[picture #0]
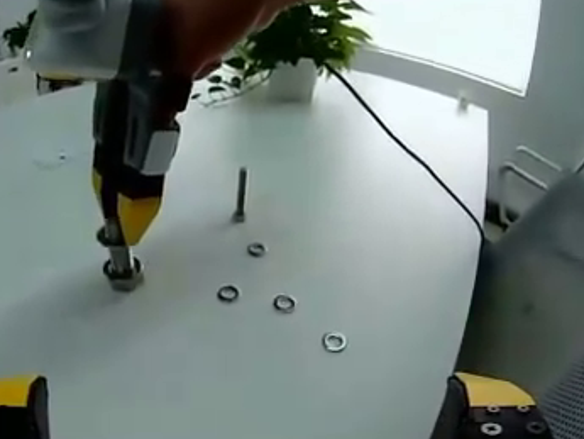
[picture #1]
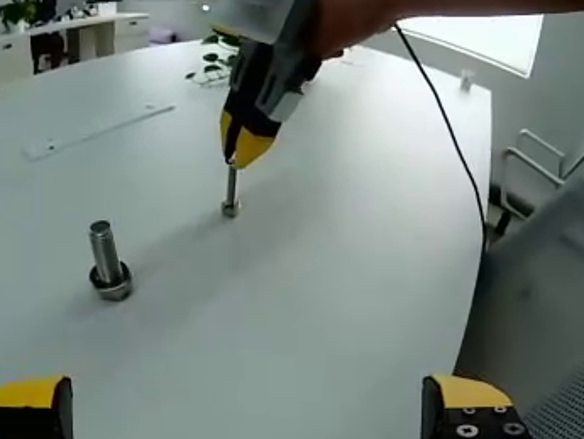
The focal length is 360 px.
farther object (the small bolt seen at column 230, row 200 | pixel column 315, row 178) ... pixel column 315, row 178
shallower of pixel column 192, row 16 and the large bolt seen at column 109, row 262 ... large bolt seen at column 109, row 262
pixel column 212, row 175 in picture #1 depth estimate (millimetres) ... 445
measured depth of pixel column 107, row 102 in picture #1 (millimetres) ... 632
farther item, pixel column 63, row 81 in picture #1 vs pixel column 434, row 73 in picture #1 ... pixel column 434, row 73 in picture #1
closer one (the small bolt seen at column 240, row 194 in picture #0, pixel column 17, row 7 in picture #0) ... small bolt seen at column 240, row 194 in picture #0
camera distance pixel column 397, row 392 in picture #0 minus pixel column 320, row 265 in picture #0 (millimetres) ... -116
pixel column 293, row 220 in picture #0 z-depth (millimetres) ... 407
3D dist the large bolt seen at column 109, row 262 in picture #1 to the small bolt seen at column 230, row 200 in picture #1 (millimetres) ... 156
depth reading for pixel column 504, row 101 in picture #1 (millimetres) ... 2051
